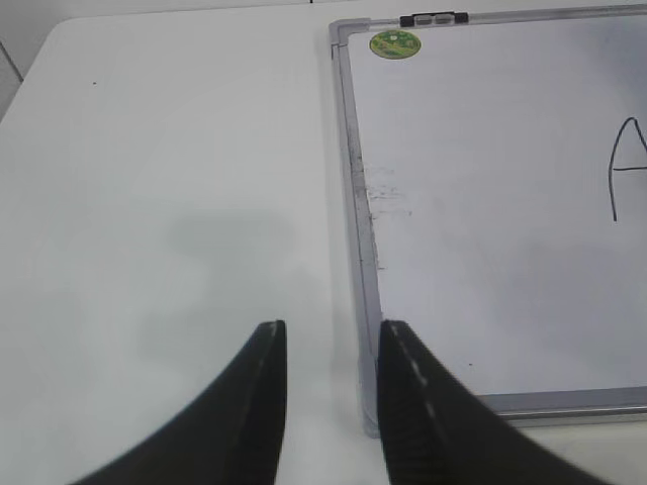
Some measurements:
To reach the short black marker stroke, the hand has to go right.
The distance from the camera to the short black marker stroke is 418 mm.
